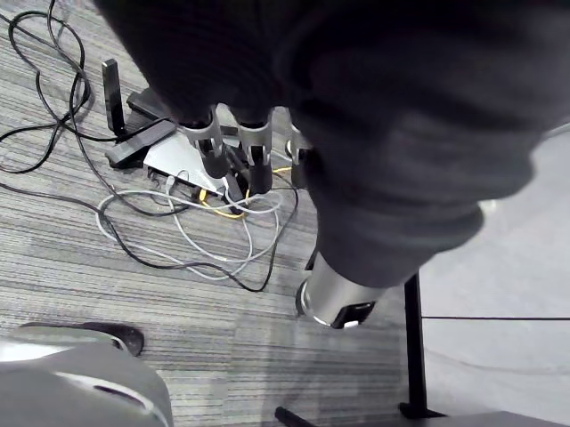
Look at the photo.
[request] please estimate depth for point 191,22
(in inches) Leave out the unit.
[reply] 2.4
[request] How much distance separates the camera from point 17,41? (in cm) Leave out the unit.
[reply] 53.7
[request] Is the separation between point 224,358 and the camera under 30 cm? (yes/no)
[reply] no
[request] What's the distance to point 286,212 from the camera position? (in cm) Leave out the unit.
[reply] 75.7
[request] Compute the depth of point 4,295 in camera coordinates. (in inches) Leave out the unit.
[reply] 18.1
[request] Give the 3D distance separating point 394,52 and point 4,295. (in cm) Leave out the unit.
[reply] 67.9
